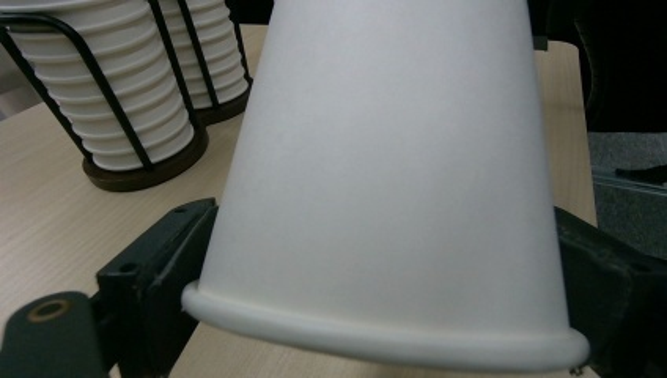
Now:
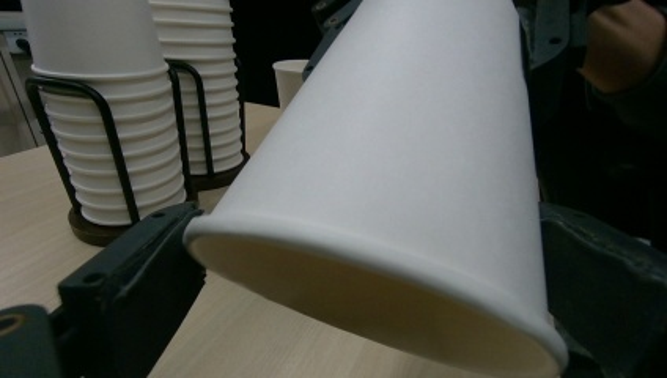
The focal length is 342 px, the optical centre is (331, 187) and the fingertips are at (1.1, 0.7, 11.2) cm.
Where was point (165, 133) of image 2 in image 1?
[156, 64]
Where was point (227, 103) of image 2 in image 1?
[218, 22]
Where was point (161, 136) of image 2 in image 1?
[151, 68]
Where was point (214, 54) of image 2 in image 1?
out of view
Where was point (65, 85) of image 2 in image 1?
[30, 21]
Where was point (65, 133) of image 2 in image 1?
[49, 77]
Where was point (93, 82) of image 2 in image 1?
[59, 12]
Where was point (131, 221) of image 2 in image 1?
[142, 164]
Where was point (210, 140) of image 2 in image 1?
[207, 69]
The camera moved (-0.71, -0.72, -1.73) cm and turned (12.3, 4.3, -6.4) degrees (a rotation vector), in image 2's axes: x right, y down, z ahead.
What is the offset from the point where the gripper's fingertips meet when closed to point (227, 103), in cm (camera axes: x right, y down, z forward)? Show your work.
Same point in image 1: (218, 22)
Lens distortion: small
With the camera's turn undone = (218, 22) rotated by (-12.3, -4.3, 6.4) degrees = (213, 90)
Parallax in x = 213 − 227 = -14 px
Pixels from centre = 213 − 331 = -118 px
Depth = (focal length × move right − pixels from centre × move ahead) / parallax = (342 × (-0.71) − (-118) × (-1.73)) / (-14) = (-242.82 − 204.14) / (-14) = -446.96 / (-14) = 31.9 cm
Right of the camera = (x − centre x) × depth / focal length = (227 − 331) × 31.9 / 342 = -9.7 cm
Down from the camera = (y − centre y) × depth / focal length = (103 − 187) × 31.9 / 342 = -7.8 cm
From the fingertips = (right, down, depth) − fingertips = (-9.7, -7.8, 31.9) − (1.1, 0.7, 11.2) = (-10.8, -8.5, 20.7) cm
Would closing now pinch that exact spot? no
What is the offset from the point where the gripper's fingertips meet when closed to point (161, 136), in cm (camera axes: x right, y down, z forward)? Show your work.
Same point in image 1: (151, 68)
Lens distortion: small
With the camera's turn undone = (151, 68) rotated by (-12.3, -4.3, 6.4) degrees = (139, 122)
Parallax in x = 139 − 161 = -22 px
Pixels from centre = 139 − 331 = -192 px
Depth = (focal length × move right − pixels from centre × move ahead) / parallax = (342 × (-0.71) − (-192) × (-1.73)) / (-22) = (-242.82 − 332.16) / (-22) = -574.98 / (-22) = 26.1 cm
Right of the camera ≈ -13.1 cm
Down from the camera ≈ -4.0 cm
From the fingertips = (right, down, depth) − fingertips = (-13.1, -4.0, 26.1) − (1.1, 0.7, 11.2) = (-14.2, -4.7, 14.9) cm
Would closing now pinch that exact spot? no
